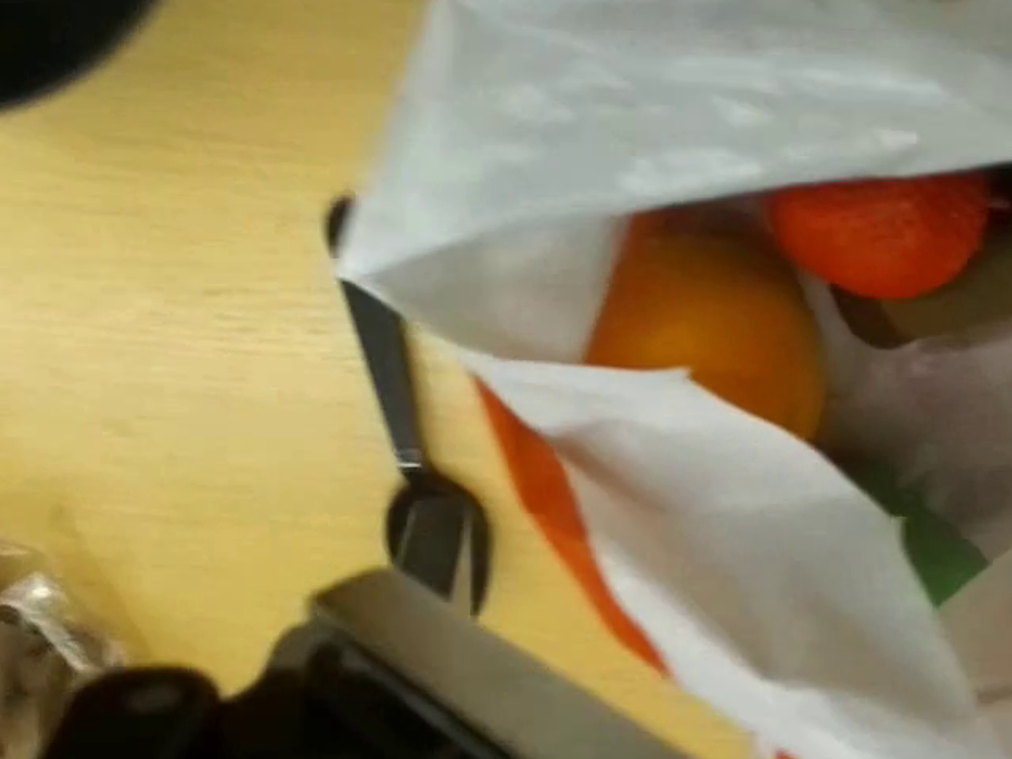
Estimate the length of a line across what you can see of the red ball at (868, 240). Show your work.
Actual span ≈ 4.3 cm
Endpoints: (780, 247), (984, 233)
Apparent span = √((984 − 780)² + (247 − 233)²) = 204 px
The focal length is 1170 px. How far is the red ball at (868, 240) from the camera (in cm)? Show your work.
Depth = focal length × actual span ÷ apparent span = 1170 × 4.3 ÷ 204 = 24.7 cm
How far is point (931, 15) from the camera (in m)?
0.150
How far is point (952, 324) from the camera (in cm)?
27.0
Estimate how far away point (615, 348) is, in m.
0.264
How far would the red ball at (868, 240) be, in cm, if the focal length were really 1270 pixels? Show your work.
Depth = focal length × actual span ÷ apparent span = 1270 × 4.3 ÷ 204 = 26.8 cm
